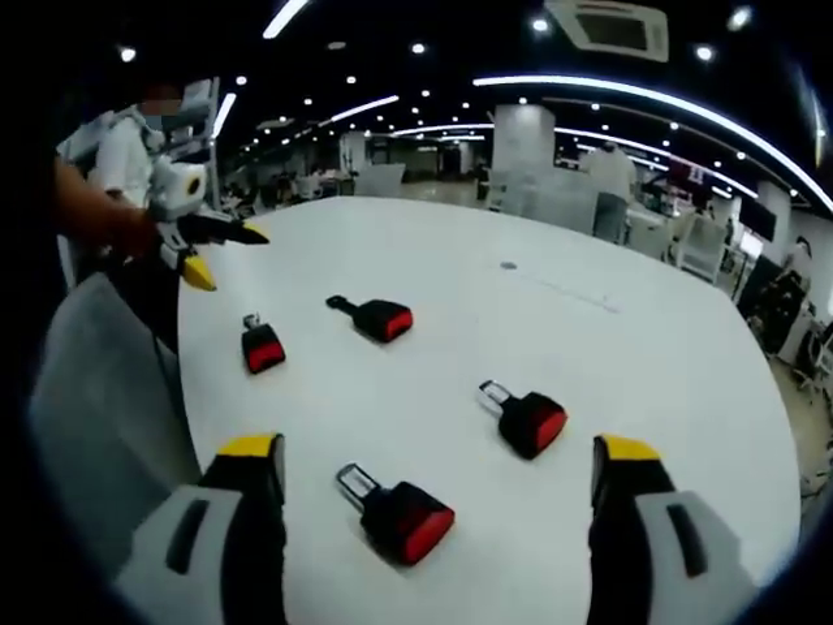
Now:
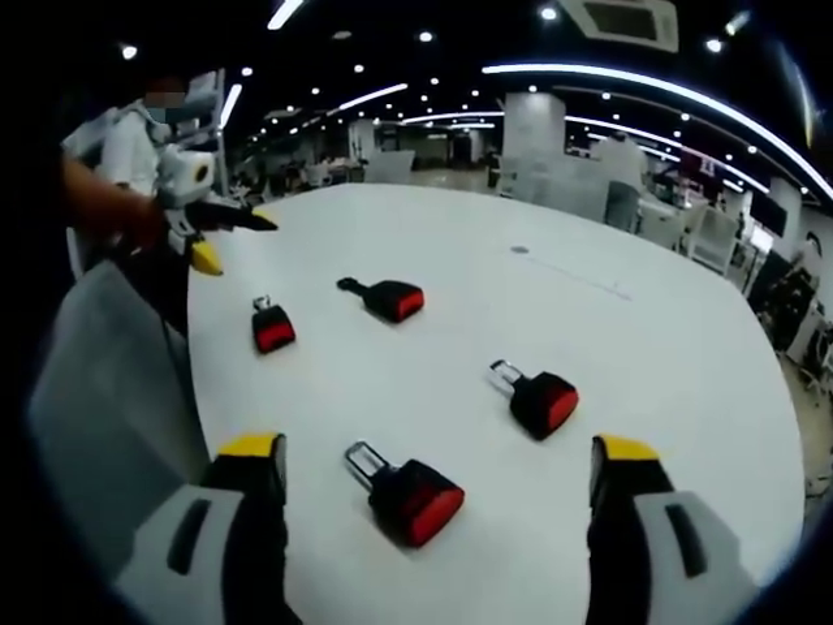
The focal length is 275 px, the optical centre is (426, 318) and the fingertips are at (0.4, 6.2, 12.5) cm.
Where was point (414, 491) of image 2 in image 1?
[406, 512]
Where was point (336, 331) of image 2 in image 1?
[326, 351]
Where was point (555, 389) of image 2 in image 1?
[543, 410]
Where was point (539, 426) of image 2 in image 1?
[528, 446]
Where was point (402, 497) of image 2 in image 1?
[393, 518]
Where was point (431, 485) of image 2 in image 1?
[422, 506]
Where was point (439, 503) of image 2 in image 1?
[430, 523]
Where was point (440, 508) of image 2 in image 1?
[431, 528]
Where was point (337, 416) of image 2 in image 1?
[329, 435]
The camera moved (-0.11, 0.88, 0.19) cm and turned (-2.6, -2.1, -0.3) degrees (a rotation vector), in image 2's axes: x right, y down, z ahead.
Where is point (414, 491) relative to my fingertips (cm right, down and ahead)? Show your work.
In image 1: (406, 512)
Lens distortion: too large to triangulate
Depth by eye ≈ 14.2 cm
Right of the camera ≈ -0.7 cm
Down from the camera ≈ 10.4 cm
Offset = (right, down, depth) − fingertips = (-0.7, 10.4, 14.2) − (0.4, 6.2, 12.5) = (-1.1, 4.2, 1.7) cm
Between the fingers? no
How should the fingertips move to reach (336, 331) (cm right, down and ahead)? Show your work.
In image 1: (326, 351)
Lens distortion: small
Corrected for the turn = (326, 351) rotated by (2.6, 2.1, 0.3) degrees = (338, 338)
Disparity in y = 338 − 331 = 7 px, too small to triangulate
Depth by eye ≈ 32.2 cm
Right of the camera ≈ -10.9 cm
Down from the camera ≈ 1.6 cm
Offset = (right, down, depth) − fingertips = (-10.9, 1.6, 32.2) − (0.4, 6.2, 12.5) = (-11.3, -4.6, 19.7) cm
Between the fingers? no
